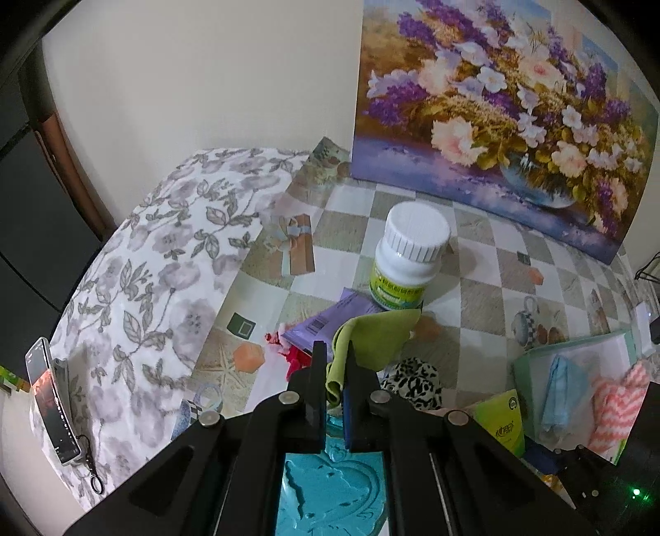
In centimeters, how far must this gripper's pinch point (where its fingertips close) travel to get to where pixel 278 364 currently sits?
11.1

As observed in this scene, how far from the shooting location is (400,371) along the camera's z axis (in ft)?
0.652

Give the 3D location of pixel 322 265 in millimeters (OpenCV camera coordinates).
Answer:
(-7, -20, 285)

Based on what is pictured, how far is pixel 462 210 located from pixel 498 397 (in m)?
0.281

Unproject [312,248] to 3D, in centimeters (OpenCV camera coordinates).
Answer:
(-2.0, -4.1, 29.7)

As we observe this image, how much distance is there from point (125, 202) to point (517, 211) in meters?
1.252

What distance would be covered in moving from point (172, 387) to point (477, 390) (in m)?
0.303

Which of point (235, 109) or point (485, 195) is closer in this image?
point (485, 195)

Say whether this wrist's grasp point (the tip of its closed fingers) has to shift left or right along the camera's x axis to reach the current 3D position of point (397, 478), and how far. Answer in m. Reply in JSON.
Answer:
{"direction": "right", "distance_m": 0.016}

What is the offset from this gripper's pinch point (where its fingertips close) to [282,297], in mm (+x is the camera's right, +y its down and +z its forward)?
(-48, -20, 130)

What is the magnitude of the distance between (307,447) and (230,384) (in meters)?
0.172

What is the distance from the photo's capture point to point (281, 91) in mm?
362

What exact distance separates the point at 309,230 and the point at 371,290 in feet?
0.386

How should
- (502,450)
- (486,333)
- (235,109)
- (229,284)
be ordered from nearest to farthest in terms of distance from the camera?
(502,450), (486,333), (229,284), (235,109)

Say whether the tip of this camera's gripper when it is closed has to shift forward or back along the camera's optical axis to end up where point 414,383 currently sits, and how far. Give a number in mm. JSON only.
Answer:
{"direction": "forward", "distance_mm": 55}

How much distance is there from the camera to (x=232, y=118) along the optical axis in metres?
0.424

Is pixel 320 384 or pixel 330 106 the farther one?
pixel 330 106

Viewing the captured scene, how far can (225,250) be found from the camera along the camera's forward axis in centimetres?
30.1

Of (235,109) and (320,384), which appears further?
(235,109)

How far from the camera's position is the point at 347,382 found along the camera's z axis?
89mm

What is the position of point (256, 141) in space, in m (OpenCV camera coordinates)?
(-0.152, -0.298, 0.458)

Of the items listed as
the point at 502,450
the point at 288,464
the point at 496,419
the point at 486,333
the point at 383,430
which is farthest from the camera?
the point at 486,333

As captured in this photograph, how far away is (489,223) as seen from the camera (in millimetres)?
324

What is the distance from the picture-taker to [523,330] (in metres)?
0.230

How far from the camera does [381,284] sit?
0.727ft

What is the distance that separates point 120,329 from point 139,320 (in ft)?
0.115

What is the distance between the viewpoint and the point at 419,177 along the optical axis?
1.126 feet
